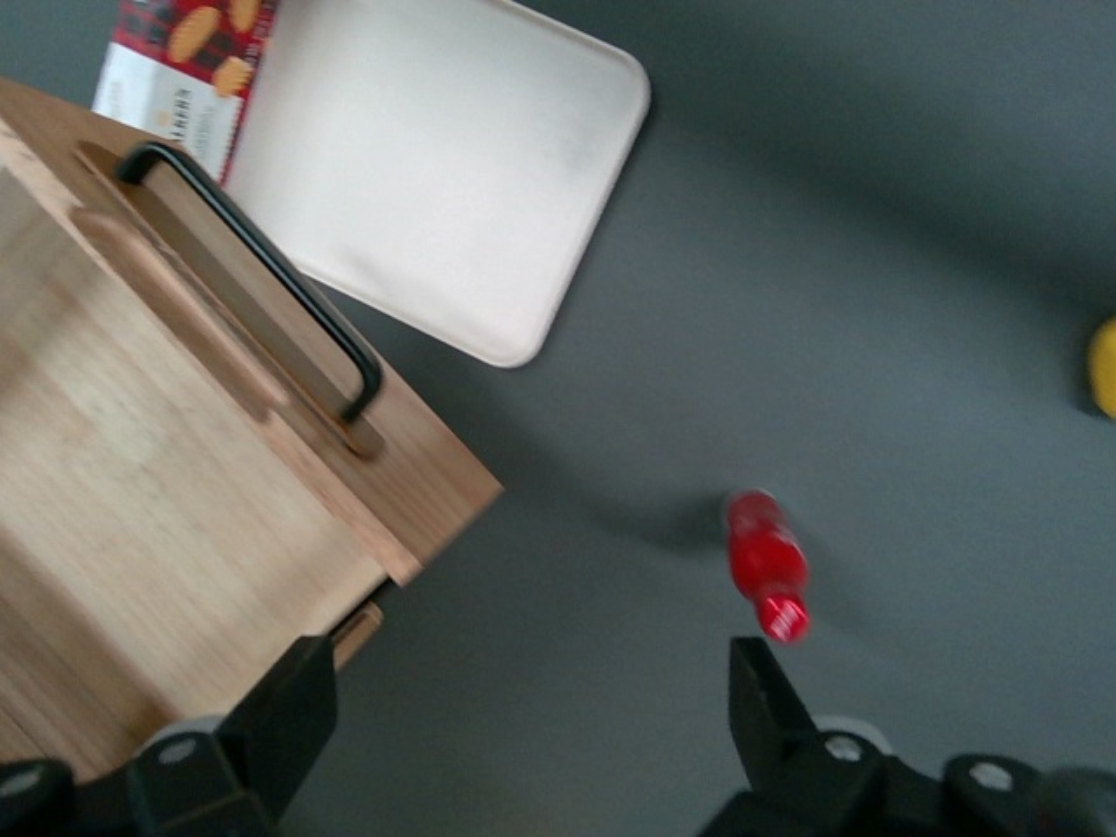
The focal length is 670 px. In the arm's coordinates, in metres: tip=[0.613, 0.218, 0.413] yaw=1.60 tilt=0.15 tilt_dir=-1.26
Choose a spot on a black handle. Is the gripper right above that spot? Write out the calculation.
Black handle: at (145, 156)
Where the gripper would land: (631, 395)
Error right in the image: about -0.211 m
Error up in the image: about 0.151 m
Image right, in the arm's axes = (cos(yaw), sin(yaw)) = (cos(1.60), sin(1.60)) = (-0.029, 1.000)
Image up, in the arm's axes = (-sin(yaw), cos(yaw)) = (-1.000, -0.029)
Move = error right * image right + error up * image up = -0.211 * (-0.029, 1.000) + 0.151 * (-1.000, -0.029) = (-0.145, -0.215) m
Goal = tip + move = (0.613, 0.218) + (-0.145, -0.215) = (0.468, 0.003) m
Distance to move = sqrt((-0.145)^2 + (-0.215)^2) = 0.259 m
Lined up (within 0.02 m)? 0.259 >= 0.02, so no
